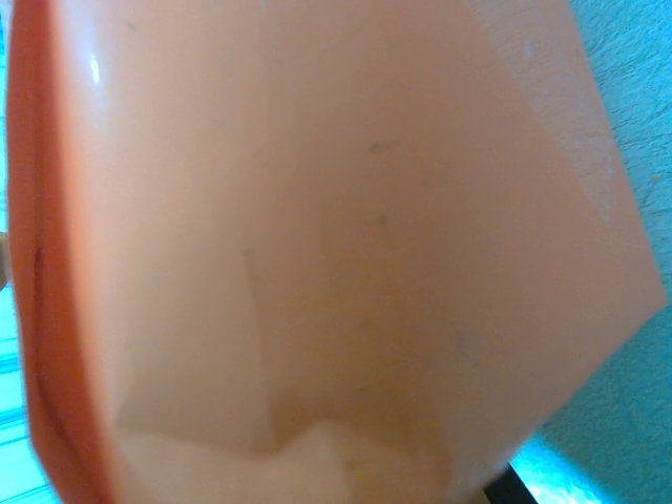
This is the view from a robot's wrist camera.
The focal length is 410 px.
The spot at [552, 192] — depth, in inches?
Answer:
roughly 3.0 inches
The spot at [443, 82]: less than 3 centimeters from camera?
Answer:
no
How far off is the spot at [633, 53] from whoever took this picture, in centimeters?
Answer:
roughly 7.0 centimeters
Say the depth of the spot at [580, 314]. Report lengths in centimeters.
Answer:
roughly 7.5 centimeters
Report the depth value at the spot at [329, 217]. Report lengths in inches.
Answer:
roughly 3.4 inches
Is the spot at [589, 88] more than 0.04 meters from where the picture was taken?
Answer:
yes
